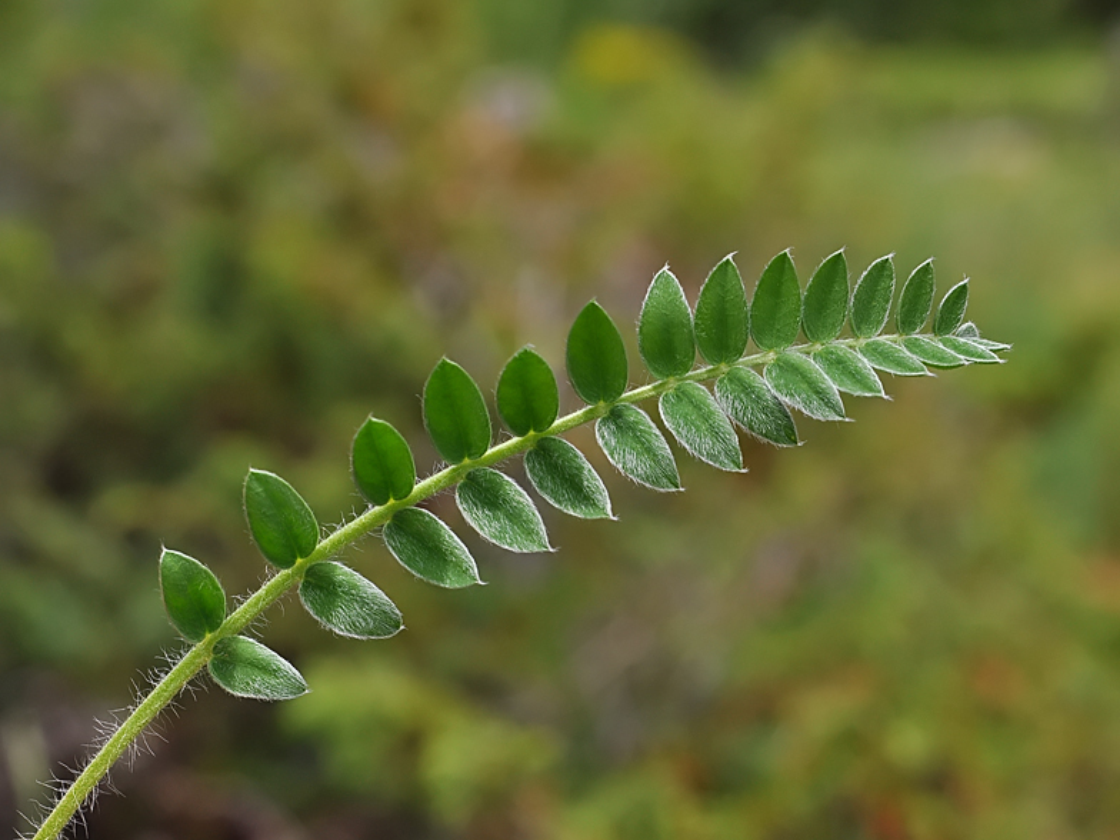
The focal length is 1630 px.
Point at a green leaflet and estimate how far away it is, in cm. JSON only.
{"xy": [666, 327], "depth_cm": 18.2}
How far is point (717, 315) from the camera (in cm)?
18.2
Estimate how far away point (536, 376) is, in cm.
17.6
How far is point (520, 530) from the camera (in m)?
0.172
